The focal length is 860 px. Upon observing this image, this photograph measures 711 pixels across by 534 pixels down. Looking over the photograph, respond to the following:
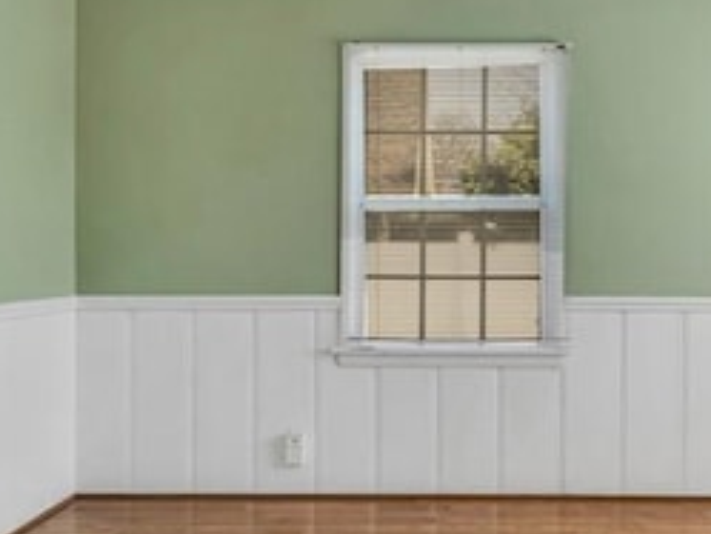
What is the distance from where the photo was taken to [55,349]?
3.97m

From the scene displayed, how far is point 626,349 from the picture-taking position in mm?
3780

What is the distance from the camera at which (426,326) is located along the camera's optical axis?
3.96m

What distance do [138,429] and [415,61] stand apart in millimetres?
2111

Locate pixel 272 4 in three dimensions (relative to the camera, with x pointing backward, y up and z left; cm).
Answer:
(-399, 120, 35)

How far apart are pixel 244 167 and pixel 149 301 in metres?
0.75

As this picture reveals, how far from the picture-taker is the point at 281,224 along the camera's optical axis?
4.02 meters

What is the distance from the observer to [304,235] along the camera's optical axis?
4.01 metres

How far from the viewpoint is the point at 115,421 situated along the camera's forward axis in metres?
4.12

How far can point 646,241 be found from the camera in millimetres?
3768

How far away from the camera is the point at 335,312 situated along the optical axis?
13.1 feet

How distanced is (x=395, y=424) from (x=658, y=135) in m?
1.78

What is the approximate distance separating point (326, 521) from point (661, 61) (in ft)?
8.24

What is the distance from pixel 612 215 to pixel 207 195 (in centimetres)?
186

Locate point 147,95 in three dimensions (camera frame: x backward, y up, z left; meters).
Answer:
(-4.10, 0.79, 0.93)

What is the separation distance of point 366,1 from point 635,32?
1.23 metres

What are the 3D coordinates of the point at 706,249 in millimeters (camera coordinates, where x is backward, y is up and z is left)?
(-3730, 79, -1613)

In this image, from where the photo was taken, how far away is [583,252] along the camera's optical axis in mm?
3808
